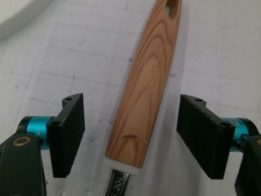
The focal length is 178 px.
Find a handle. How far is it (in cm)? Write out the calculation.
Position in the image: (145, 94)
Opposite edges: (127, 79), (164, 89)
Size in pixels = sqrt((164 - 127)**2 + (89 - 79)**2) = 38 px
Physical size ~ 2.2 cm
Depth = focal length * physical size / size in pixels = 178 * 2.2 / 38 = 10.3 cm
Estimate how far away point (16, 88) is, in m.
0.121
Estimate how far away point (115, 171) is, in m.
0.090
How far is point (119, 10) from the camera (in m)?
0.131
